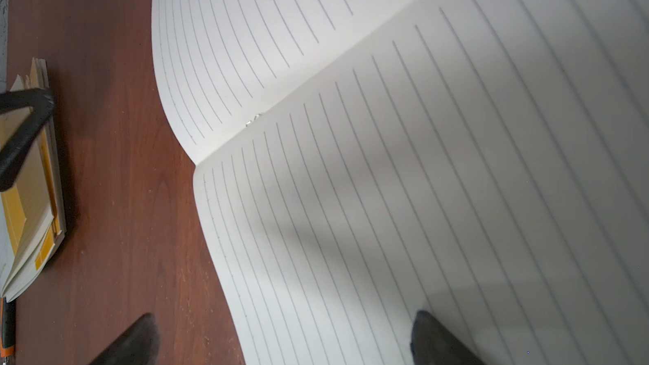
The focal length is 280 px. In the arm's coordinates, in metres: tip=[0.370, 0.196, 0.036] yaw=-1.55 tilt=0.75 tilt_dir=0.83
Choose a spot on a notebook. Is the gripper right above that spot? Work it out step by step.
Notebook: at (460, 186)
Going straight down, the gripper lands at: (324, 304)
Error right in the picture ≈ 0.049 m
Error up in the picture ≈ 0.047 m
Picture right, in the arm's axes = (cos(yaw), sin(yaw)) = (cos(-1.55), sin(-1.55)) = (0.021, -1.000)
Picture up, in the arm's axes = (-sin(yaw), cos(yaw)) = (1.000, 0.021)
Move = error right * picture right + error up * picture up = 0.049 * (0.021, -1.000) + 0.047 * (1.000, 0.021) = (0.048, -0.048) m
Goal = tip + move = (0.370, 0.196) + (0.048, -0.048) = (0.418, 0.148) m
Distance to move = sqrt(0.048^2 + (-0.048)^2) = 0.068 m
Lined up (within 0.02 m)? 0.068 >= 0.02, so no
